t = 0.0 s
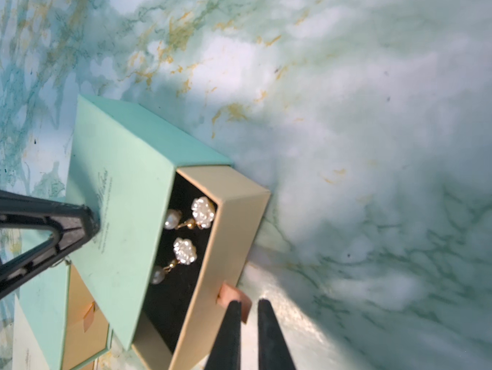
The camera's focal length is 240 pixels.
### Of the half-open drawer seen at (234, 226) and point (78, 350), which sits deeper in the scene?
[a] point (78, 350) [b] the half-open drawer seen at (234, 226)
[a]

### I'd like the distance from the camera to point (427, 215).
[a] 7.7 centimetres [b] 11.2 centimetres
[a]

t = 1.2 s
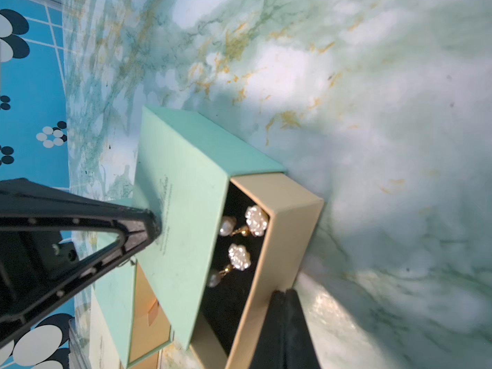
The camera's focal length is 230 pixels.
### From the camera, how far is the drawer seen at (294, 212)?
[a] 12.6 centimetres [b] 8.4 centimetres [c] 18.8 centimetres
[b]

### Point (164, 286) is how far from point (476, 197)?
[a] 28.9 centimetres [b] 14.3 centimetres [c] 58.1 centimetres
[b]

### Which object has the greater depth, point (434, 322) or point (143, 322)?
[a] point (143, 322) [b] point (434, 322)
[a]

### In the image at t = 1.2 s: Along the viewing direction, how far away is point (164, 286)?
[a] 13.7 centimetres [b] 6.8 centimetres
[a]

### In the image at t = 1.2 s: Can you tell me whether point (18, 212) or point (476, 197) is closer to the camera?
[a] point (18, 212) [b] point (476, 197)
[b]

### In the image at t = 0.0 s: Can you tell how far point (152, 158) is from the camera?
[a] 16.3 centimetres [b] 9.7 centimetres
[b]

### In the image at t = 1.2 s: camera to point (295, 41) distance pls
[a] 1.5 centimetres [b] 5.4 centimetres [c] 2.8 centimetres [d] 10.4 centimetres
[d]

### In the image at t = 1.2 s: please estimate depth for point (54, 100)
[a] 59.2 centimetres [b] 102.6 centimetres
[a]

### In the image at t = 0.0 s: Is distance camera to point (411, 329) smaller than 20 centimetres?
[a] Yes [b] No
[a]

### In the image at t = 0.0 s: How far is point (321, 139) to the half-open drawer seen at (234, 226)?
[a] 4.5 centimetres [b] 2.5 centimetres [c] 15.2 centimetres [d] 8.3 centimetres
[a]

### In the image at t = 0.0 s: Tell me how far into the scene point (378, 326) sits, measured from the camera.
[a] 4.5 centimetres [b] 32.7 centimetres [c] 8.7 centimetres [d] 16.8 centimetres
[c]

